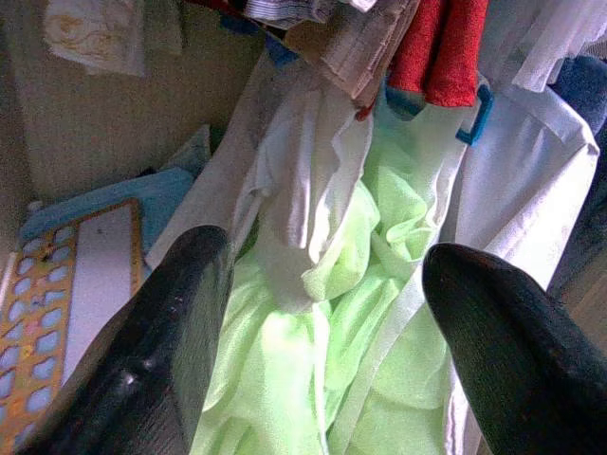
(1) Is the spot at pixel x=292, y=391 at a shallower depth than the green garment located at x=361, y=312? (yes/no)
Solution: Yes.
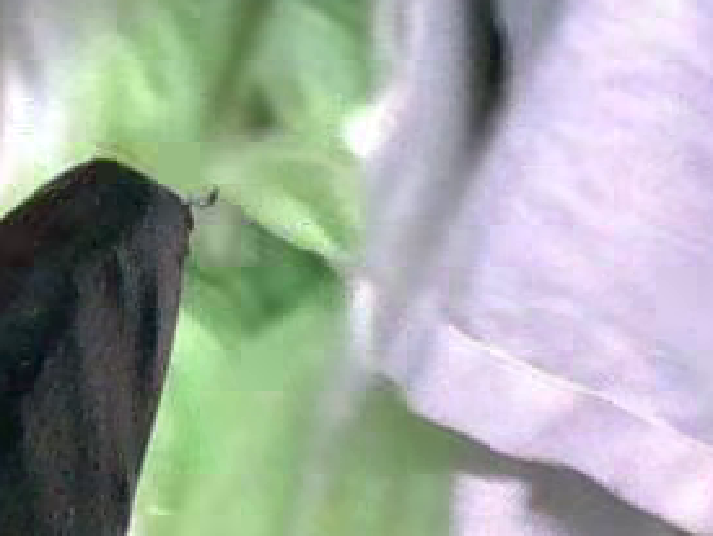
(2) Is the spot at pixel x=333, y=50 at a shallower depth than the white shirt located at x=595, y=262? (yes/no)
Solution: No.
